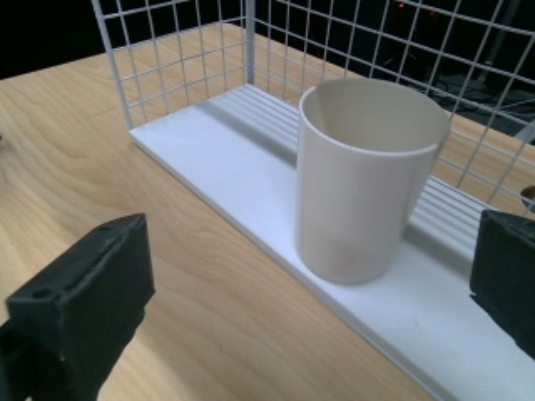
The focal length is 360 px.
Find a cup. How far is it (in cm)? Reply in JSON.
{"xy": [368, 176], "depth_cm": 15.9}
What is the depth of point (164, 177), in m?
0.318
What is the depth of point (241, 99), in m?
0.392
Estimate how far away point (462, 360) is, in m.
0.192
